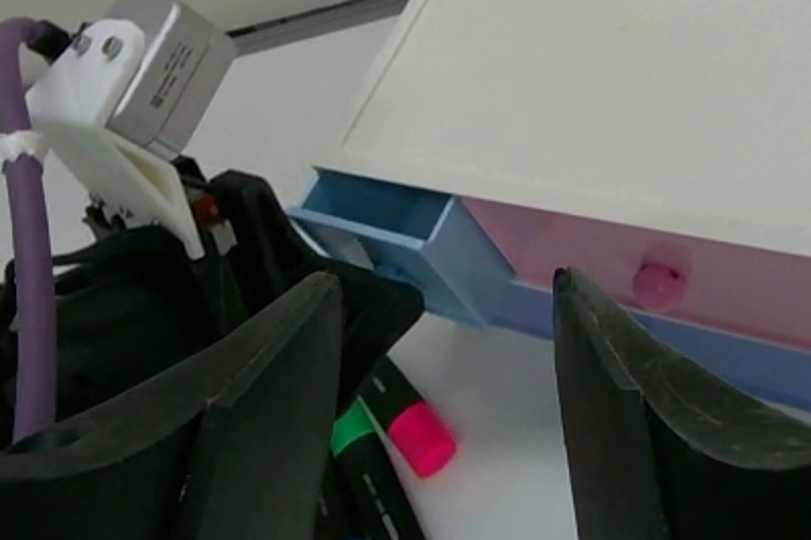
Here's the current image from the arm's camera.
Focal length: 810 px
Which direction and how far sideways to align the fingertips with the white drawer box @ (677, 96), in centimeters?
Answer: right by 8.0
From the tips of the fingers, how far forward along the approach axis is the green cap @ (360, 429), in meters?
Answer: 0.096
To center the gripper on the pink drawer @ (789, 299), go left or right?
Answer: right
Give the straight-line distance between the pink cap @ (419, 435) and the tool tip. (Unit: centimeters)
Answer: 29.2
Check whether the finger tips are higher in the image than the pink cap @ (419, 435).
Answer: yes
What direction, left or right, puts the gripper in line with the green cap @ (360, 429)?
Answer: left
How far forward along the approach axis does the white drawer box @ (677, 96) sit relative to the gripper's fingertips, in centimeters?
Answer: 13.3
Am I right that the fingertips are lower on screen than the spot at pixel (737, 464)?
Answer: no
